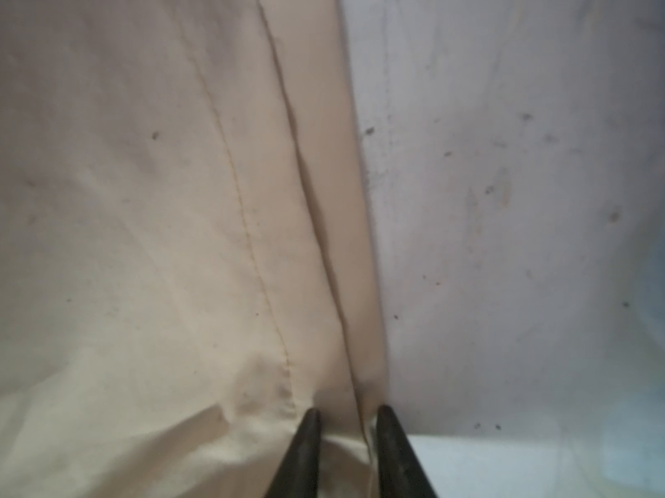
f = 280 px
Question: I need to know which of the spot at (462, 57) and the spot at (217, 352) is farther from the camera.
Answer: The spot at (217, 352).

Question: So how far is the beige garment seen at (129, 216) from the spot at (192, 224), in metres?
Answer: 0.020 m.

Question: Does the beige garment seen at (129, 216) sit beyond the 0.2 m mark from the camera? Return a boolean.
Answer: False

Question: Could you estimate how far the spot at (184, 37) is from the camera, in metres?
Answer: 0.080 m.

